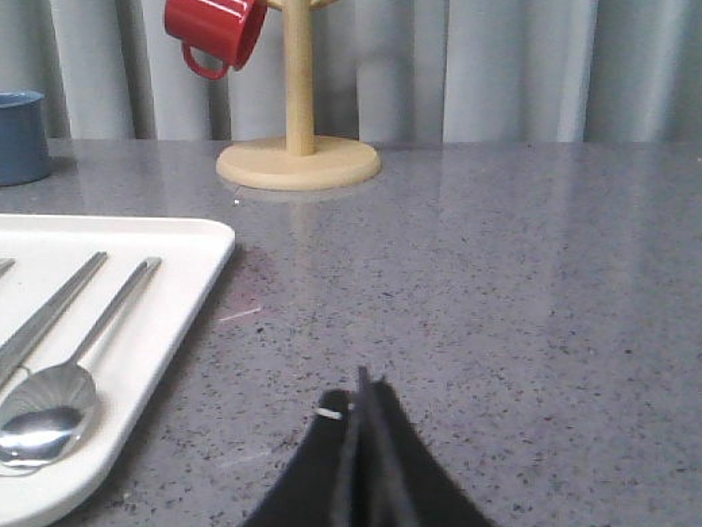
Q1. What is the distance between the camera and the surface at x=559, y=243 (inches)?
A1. Somewhere near 17.4 in.

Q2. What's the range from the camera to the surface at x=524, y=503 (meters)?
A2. The camera is 0.229 m from the surface at x=524, y=503.

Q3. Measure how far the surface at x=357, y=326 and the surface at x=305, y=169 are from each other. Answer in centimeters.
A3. roughly 26.1 cm

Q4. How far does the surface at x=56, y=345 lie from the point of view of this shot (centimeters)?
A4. I'd estimate 32.2 cm.

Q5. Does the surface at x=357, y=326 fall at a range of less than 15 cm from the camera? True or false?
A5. false

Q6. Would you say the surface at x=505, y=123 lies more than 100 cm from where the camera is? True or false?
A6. false

